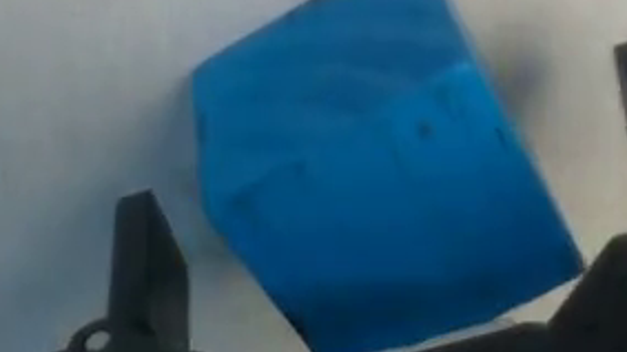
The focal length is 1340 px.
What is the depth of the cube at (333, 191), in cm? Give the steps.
Actual size ~ 5.0 cm
Endpoints: (228, 247), (501, 104)
Apparent size = sqrt((501 - 228)**2 + (247 - 104)**2) = 308 px
Depth = focal length * actual size / apparent size = 1340 * 5.0 / 308 = 21.8 cm
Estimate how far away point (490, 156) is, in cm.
21.6
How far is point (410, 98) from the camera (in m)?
0.211
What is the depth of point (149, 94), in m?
0.263
